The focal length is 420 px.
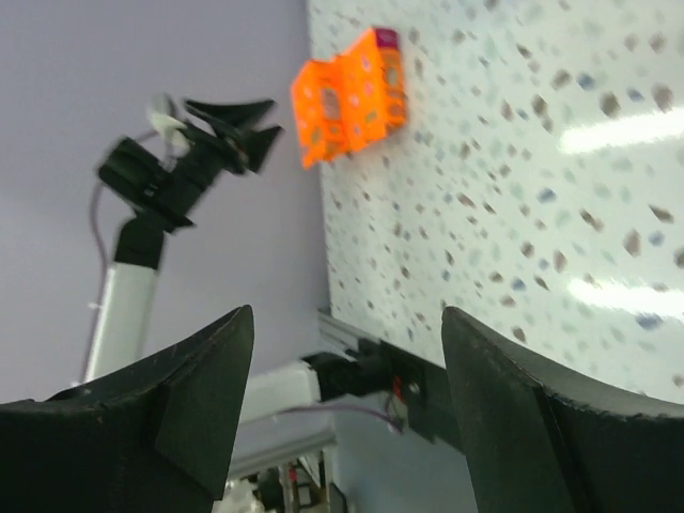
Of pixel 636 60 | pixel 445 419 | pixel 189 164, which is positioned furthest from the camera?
pixel 445 419

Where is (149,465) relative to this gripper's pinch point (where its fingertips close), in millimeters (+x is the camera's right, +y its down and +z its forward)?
(-33, 17, -78)

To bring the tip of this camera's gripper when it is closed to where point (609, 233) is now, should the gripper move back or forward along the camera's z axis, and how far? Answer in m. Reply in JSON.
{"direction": "forward", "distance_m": 0.219}

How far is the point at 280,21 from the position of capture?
87.2cm

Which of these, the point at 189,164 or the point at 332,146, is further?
the point at 332,146

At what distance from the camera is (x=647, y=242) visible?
34.2cm

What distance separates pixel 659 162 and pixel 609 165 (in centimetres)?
4.0

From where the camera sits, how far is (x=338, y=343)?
90.7cm

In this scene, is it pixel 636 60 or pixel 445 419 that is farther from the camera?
pixel 445 419

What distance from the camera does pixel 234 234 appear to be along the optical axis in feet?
2.839

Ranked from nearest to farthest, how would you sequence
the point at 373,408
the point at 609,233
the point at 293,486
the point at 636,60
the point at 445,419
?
the point at 636,60
the point at 609,233
the point at 445,419
the point at 373,408
the point at 293,486

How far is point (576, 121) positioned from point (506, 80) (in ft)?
0.326

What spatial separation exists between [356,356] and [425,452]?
22.1 cm

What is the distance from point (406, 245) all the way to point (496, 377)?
1.827 ft

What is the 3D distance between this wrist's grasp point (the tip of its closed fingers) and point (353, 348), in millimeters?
712

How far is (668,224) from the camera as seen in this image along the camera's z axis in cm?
32.6

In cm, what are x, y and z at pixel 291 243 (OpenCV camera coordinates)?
(-13.0, -4.4, 92.5)

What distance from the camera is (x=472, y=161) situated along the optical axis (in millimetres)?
502

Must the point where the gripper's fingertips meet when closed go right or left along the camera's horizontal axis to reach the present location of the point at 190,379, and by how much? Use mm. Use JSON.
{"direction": "left", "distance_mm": 33}

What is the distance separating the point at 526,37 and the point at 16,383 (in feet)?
2.995

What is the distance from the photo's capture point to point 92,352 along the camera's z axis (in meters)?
0.502

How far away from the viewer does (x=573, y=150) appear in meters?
0.388

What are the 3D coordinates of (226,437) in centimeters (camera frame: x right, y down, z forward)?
(-3.4, 4.8, 11.5)

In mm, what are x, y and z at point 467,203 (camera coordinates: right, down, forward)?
(144, -73, 519)

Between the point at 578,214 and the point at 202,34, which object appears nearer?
the point at 578,214

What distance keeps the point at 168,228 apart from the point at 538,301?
45.1 centimetres

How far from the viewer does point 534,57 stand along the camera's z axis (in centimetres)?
41.0
